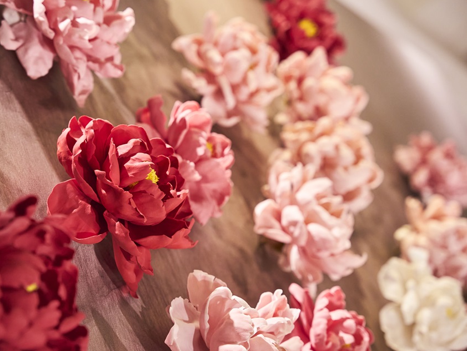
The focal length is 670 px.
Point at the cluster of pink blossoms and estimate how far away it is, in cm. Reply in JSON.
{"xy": [317, 171], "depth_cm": 58.9}
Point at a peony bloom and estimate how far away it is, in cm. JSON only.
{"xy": [122, 192], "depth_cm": 40.8}
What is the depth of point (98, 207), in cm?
42.6
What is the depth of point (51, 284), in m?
0.363
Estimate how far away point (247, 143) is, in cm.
60.3
